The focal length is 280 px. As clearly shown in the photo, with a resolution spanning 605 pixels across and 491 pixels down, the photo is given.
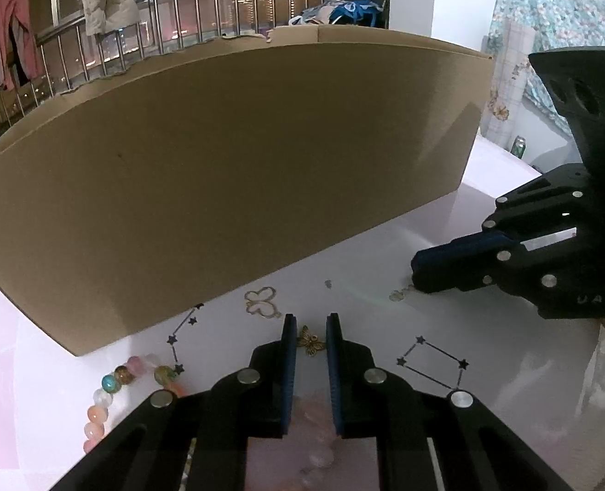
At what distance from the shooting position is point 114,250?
0.305 ft

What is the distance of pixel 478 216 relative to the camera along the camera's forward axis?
0.184 meters

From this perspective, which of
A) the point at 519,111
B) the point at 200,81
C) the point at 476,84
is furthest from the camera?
the point at 519,111

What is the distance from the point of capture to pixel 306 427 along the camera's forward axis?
0.098 meters

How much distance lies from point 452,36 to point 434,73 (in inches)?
55.43

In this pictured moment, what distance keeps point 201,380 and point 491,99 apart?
1667mm

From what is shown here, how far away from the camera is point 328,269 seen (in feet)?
0.508

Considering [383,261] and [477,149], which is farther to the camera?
[477,149]

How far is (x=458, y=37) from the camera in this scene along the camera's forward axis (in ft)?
3.112

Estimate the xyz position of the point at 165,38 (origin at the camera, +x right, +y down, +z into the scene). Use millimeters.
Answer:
(-1027, -1542, 1495)

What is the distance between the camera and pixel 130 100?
6.3 cm

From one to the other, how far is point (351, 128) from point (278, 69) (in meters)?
0.044

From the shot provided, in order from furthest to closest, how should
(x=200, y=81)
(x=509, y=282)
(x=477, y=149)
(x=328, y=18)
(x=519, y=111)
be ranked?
1. (x=328, y=18)
2. (x=519, y=111)
3. (x=477, y=149)
4. (x=509, y=282)
5. (x=200, y=81)

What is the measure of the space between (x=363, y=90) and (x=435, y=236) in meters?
0.109

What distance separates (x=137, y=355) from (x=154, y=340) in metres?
0.013

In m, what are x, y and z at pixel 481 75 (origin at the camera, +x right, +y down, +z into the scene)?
(0.108, -0.106, 0.124)

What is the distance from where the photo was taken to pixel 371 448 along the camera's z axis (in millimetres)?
90

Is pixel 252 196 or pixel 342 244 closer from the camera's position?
pixel 252 196

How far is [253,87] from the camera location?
80mm

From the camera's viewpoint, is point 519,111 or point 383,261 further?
point 519,111

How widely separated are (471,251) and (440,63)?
0.309ft

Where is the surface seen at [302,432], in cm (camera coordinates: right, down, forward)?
(-0.1, 7.6, 9.7)

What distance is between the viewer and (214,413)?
2.43 inches
